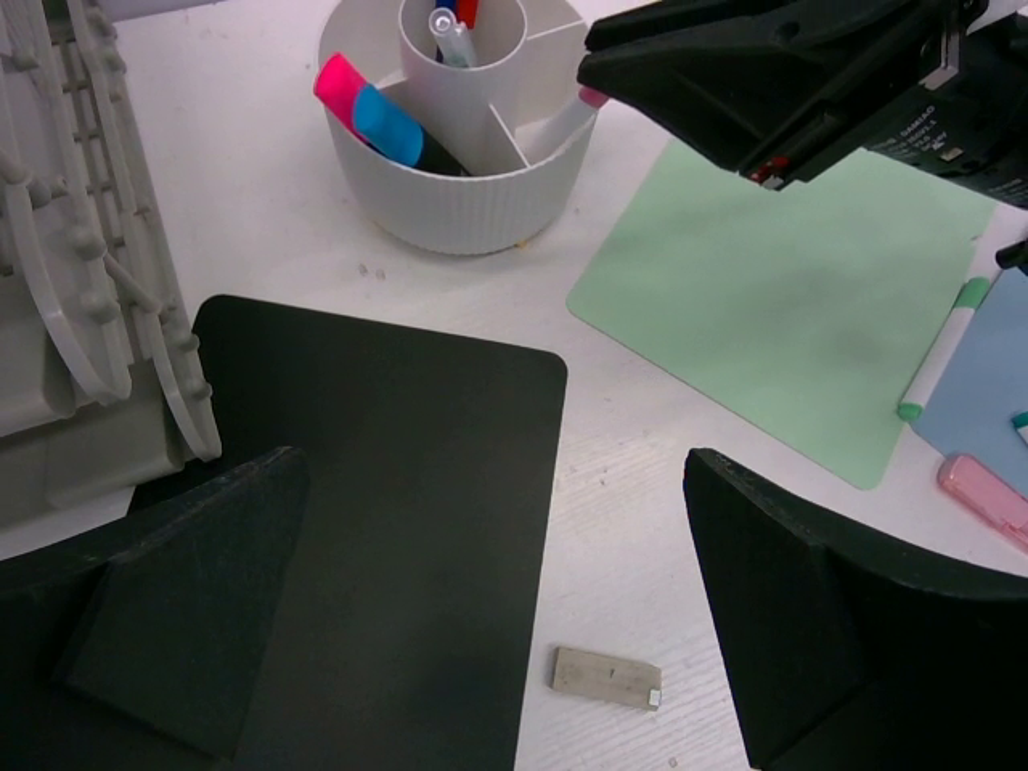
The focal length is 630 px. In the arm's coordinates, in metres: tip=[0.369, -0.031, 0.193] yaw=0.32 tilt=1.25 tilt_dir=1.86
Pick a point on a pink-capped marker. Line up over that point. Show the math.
Pink-capped marker: pixel (972, 485)
Where the gripper would land: (475, 557)
Offset right in the image ≈ 0.287 m
Offset up in the image ≈ 0.042 m
Image right, in the arm's axes = (cos(yaw), sin(yaw)) = (cos(0.32), sin(0.32)) = (0.949, 0.315)
Image up, in the arm's axes = (-sin(yaw), cos(yaw)) = (-0.315, 0.949)
Move = offset right * image right + offset up * image up = 0.287 * (0.949, 0.315) + 0.042 * (-0.315, 0.949) = (0.259, 0.130) m
Target = tip + move = (0.369, -0.031) + (0.259, 0.130) = (0.628, 0.099) m
Distance to move = sqrt(0.259^2 + 0.130^2) = 0.290 m
Already lined up (within 0.02 m)? 0.290 >= 0.02, so no
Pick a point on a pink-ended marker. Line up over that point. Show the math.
Pink-ended marker: pixel (338, 87)
Where the gripper would land: (475, 557)
Offset right in the image ≈ -0.069 m
Offset up in the image ≈ 0.192 m
Image right, in the arm's axes = (cos(yaw), sin(yaw)) = (cos(0.32), sin(0.32)) = (0.949, 0.315)
Image up, in the arm's axes = (-sin(yaw), cos(yaw)) = (-0.315, 0.949)
Move = offset right * image right + offset up * image up = -0.069 * (0.949, 0.315) + 0.192 * (-0.315, 0.949) = (-0.126, 0.160) m
Target = tip + move = (0.369, -0.031) + (-0.126, 0.160) = (0.243, 0.129) m
Distance to move = sqrt((-0.126)^2 + 0.160^2) = 0.204 m
Already lined up (within 0.02 m)? 0.204 >= 0.02, so no
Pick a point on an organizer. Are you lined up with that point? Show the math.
Organizer: pixel (105, 392)
Where the gripper would land: (475, 557)
Offset right in the image ≈ -0.132 m
Offset up in the image ≈ 0.040 m
Image right, in the arm's axes = (cos(yaw), sin(yaw)) = (cos(0.32), sin(0.32)) = (0.949, 0.315)
Image up, in the arm's axes = (-sin(yaw), cos(yaw)) = (-0.315, 0.949)
Move = offset right * image right + offset up * image up = -0.132 * (0.949, 0.315) + 0.040 * (-0.315, 0.949) = (-0.138, -0.004) m
Target = tip + move = (0.369, -0.031) + (-0.138, -0.004) = (0.231, -0.035) m
Distance to move = sqrt((-0.138)^2 + (-0.004)^2) = 0.138 m
Lined up (within 0.02 m)? 0.138 >= 0.02, so no
